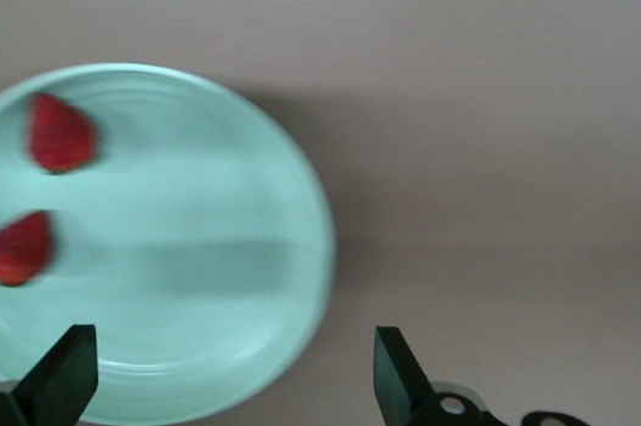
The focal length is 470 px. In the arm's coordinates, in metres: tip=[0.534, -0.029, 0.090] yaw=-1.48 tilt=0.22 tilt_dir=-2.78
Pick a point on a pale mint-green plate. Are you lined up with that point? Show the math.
Pale mint-green plate: pixel (194, 232)
Spot straight below the gripper: (237, 225)
Gap right in the image ≈ -0.023 m
Gap up in the image ≈ -0.004 m
Image right, in the arm's axes = (cos(yaw), sin(yaw)) = (cos(-1.48), sin(-1.48)) = (0.091, -0.996)
Image up, in the arm's axes = (-sin(yaw), cos(yaw)) = (0.996, 0.091)
Move = gap right × image right + gap up × image up = -0.023 × (0.091, -0.996) + (-0.004) × (0.996, 0.091) = (-0.006, 0.023) m
New position = tip + move = (0.534, -0.029) + (-0.006, 0.023) = (0.528, -0.006) m
Distance to move = √((-0.006)² + 0.023²) = 0.024 m
Lined up (within 0.02 m)? 0.024 ≥ 0.02, so no
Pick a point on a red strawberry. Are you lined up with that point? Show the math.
Red strawberry: pixel (18, 249)
Spot straight below the gripper: (237, 225)
Gap right in the image ≈ -0.105 m
Gap up in the image ≈ 0.003 m
Image right, in the arm's axes = (cos(yaw), sin(yaw)) = (cos(-1.48), sin(-1.48)) = (0.091, -0.996)
Image up, in the arm's axes = (-sin(yaw), cos(yaw)) = (0.996, 0.091)
Move = gap right × image right + gap up × image up = -0.105 × (0.091, -0.996) + 0.003 × (0.996, 0.091) = (-0.007, 0.105) m
New position = tip + move = (0.534, -0.029) + (-0.007, 0.105) = (0.527, 0.076) m
Distance to move = √((-0.007)² + 0.105²) = 0.105 m
Lined up (within 0.02 m)? 0.105 ≥ 0.02, so no
